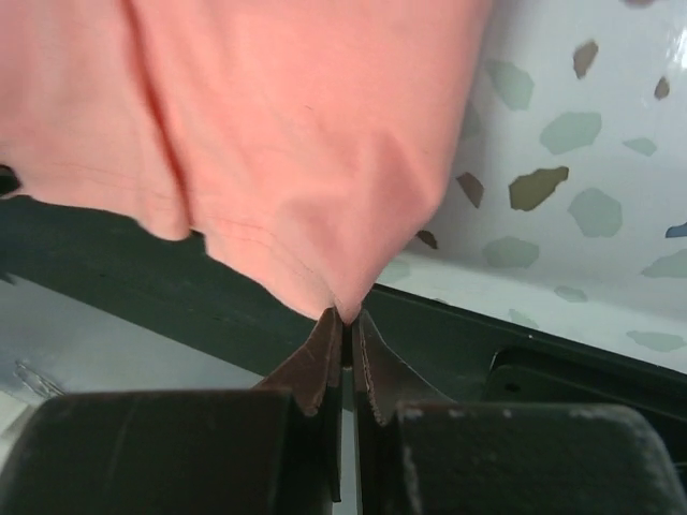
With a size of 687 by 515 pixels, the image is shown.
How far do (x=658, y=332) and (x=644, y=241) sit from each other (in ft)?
0.13

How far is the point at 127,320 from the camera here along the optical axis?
0.32 m

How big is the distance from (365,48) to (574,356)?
13.8 centimetres

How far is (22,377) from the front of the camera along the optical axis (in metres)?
0.59

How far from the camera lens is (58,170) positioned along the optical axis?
209mm

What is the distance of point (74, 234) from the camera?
27.1cm

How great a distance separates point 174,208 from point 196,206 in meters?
0.01

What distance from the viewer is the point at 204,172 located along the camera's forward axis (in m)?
0.18

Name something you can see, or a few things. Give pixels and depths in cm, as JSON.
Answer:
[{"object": "pink cloth", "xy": [280, 129], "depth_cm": 14.7}]

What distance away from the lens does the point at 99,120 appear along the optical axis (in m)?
0.18

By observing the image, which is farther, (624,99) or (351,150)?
(351,150)

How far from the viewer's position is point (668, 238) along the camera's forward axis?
4.91 inches

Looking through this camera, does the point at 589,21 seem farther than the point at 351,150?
No

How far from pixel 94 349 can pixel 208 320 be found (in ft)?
0.68

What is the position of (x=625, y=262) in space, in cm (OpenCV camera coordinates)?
(8.8, -0.1, 13.5)

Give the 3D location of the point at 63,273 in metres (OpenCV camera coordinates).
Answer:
(-0.217, 0.007, 0.314)

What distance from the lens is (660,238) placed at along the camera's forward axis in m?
0.13

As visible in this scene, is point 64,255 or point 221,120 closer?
point 221,120
